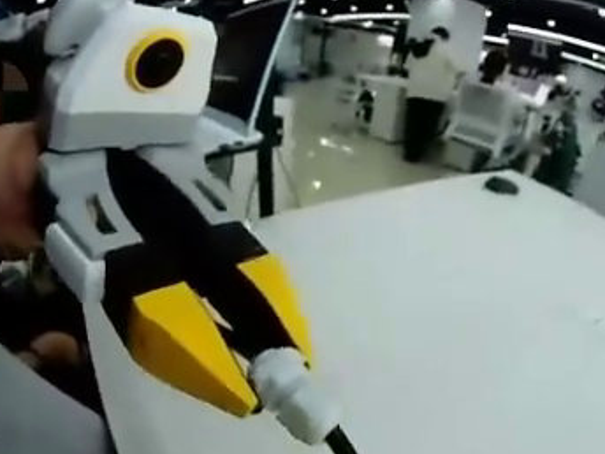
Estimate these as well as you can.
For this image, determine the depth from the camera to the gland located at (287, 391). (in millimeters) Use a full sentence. The estimated depth of the gland located at (287, 391) from the camera is 100 mm.
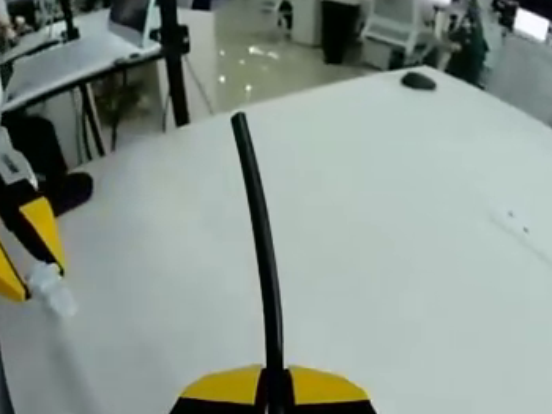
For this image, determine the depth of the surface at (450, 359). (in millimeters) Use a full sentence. The estimated depth of the surface at (450, 359) from the camera is 247 mm.
